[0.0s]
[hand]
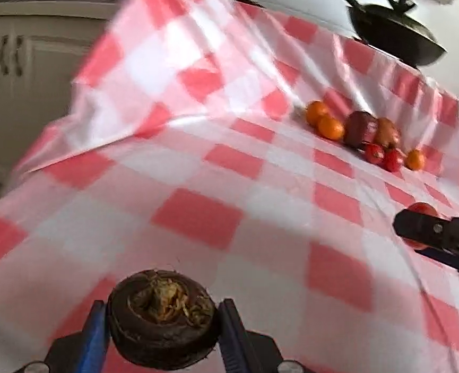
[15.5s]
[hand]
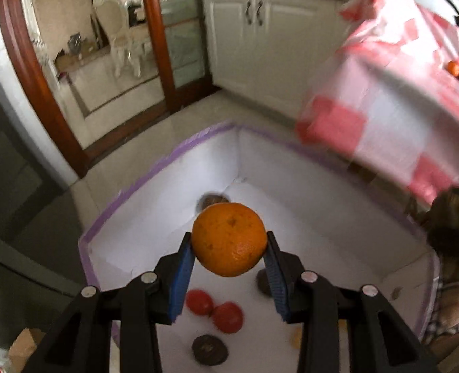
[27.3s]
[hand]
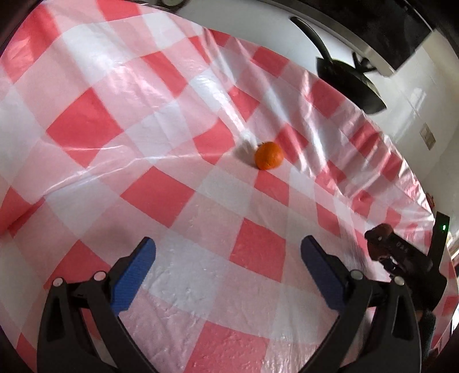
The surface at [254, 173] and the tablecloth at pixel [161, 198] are 14.0 centimetres apart.
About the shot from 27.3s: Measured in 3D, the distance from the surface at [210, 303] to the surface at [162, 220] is 7.9 centimetres.
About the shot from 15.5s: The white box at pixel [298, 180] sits 26.6 centimetres from the camera.
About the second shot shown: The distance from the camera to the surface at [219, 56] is 113.7 centimetres.
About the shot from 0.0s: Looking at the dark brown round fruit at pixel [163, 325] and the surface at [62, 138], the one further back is the surface at [62, 138].
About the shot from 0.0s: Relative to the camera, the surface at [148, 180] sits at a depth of 25.9 centimetres.
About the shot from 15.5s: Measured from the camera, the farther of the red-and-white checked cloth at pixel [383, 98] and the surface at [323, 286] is the red-and-white checked cloth at pixel [383, 98].
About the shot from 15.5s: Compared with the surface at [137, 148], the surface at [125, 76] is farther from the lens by 80.0 centimetres.
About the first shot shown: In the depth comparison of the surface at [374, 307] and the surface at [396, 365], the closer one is the surface at [396, 365].
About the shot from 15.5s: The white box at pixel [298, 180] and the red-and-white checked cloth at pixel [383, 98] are 15.7 centimetres apart.
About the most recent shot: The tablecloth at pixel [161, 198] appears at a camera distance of 15.9 centimetres.
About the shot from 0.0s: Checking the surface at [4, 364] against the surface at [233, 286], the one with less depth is the surface at [4, 364].
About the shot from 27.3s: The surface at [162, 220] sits 14.4 centimetres from the camera.
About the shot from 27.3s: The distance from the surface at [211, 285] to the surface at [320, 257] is 8.4 centimetres.
